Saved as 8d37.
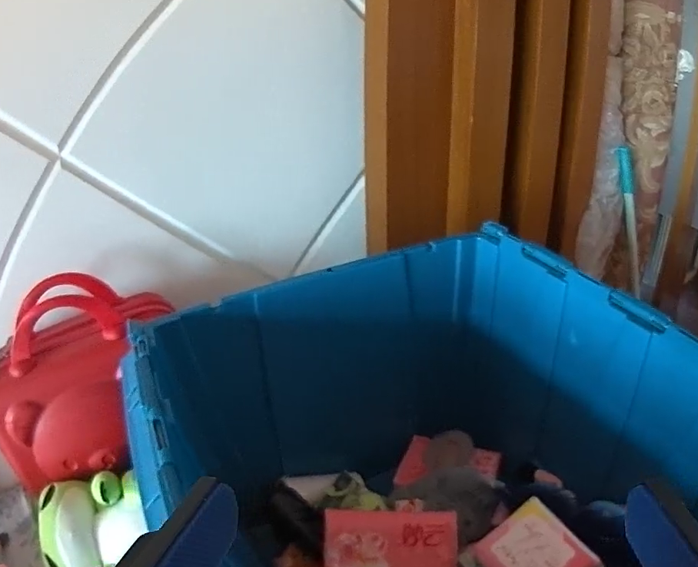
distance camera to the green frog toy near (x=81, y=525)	43.4 cm
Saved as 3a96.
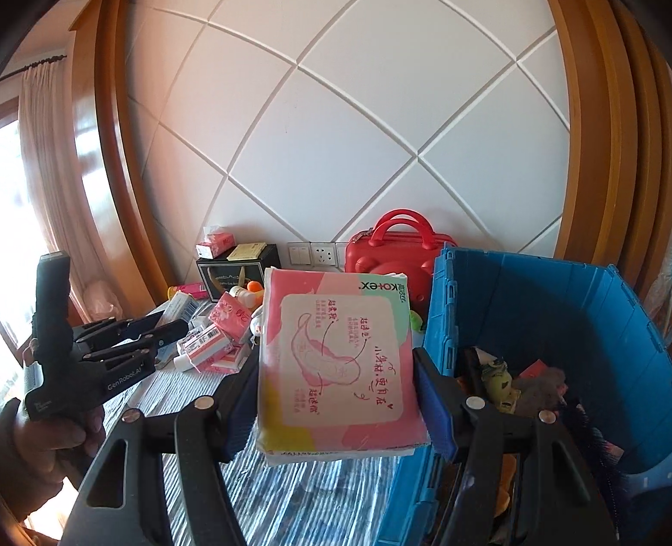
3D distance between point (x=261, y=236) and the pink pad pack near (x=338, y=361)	84.5 cm
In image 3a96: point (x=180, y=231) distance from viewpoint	97.5 cm
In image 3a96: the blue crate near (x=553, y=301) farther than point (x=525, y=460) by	35.8 cm
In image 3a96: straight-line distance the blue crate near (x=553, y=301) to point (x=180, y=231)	126.8 cm
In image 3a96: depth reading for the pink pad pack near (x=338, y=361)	9.9 cm
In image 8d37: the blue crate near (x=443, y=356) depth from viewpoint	56.6 cm
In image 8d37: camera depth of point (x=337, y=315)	48.2 cm
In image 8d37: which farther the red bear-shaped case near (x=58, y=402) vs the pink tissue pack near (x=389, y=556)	The red bear-shaped case
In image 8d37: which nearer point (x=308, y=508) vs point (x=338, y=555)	Point (x=338, y=555)
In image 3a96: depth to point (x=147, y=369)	15.1 cm
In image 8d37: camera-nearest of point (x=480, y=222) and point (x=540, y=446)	Point (x=540, y=446)
